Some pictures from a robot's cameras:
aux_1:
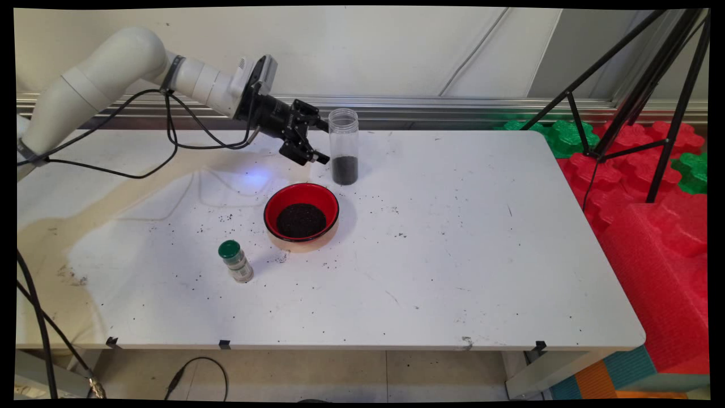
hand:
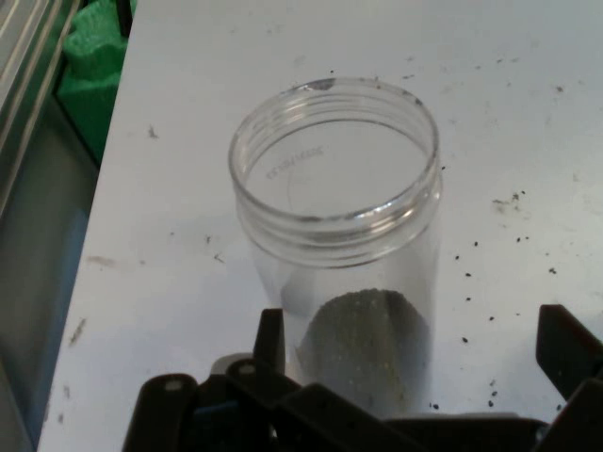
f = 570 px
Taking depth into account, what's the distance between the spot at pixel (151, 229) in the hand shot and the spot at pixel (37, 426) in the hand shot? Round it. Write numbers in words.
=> sixteen inches
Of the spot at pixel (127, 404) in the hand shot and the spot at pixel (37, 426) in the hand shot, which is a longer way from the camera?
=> the spot at pixel (37, 426) in the hand shot
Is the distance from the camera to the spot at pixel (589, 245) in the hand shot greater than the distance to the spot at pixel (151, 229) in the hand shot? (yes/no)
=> no
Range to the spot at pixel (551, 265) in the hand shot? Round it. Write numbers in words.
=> thirteen inches
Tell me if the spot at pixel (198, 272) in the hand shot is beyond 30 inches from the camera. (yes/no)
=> no
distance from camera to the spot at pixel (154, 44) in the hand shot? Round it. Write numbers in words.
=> twenty-two inches
